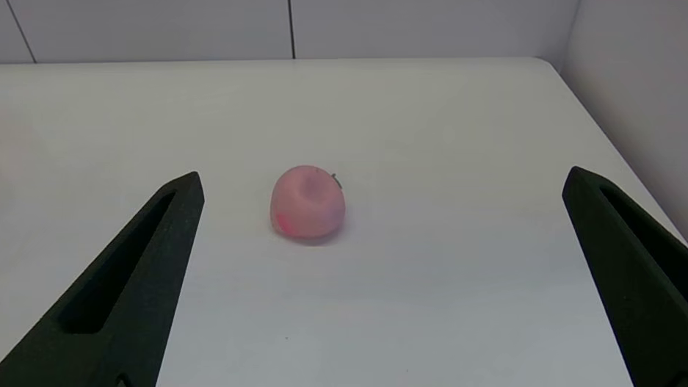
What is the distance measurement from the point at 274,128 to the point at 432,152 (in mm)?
177

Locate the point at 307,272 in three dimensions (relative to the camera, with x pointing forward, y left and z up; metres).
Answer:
(0.364, 0.028, -0.060)

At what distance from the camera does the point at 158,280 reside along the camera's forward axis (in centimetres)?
9.1

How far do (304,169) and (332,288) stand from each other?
0.097 m

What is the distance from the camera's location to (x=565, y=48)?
2.150 ft

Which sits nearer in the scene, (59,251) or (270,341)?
(270,341)

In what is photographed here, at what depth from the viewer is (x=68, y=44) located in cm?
67.6

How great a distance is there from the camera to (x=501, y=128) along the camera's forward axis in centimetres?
51.7

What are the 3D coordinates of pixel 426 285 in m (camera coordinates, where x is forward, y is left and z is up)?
(0.350, -0.061, -0.068)

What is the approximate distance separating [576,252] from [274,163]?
0.284 metres

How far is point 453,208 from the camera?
41.7 centimetres

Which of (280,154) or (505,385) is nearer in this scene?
(505,385)

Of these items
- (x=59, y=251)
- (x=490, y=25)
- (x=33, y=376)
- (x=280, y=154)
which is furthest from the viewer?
(x=490, y=25)

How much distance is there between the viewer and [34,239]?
405mm

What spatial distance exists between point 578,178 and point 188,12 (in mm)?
636

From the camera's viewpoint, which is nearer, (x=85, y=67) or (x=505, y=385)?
(x=505, y=385)

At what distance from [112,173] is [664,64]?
0.550m

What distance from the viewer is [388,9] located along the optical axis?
628mm

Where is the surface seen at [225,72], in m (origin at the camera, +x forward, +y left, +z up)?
(0.658, 0.164, 0.168)

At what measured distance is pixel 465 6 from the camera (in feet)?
2.041

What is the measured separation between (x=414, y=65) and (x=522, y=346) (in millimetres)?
438

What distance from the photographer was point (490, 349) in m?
0.307

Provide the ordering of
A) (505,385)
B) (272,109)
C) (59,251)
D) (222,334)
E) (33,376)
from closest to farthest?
(33,376)
(505,385)
(222,334)
(59,251)
(272,109)
